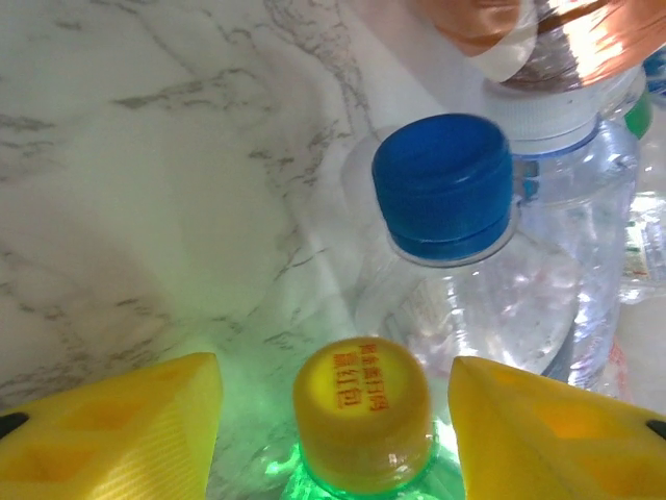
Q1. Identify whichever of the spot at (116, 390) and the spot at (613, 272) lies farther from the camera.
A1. spot at (613, 272)

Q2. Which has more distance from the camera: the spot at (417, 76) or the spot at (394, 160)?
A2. spot at (417, 76)

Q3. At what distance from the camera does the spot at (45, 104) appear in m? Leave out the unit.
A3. 0.061

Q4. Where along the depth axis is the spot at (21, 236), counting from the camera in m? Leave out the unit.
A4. 0.063

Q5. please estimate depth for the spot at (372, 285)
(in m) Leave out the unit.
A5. 0.134

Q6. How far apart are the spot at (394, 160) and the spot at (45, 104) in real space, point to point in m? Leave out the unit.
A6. 0.063

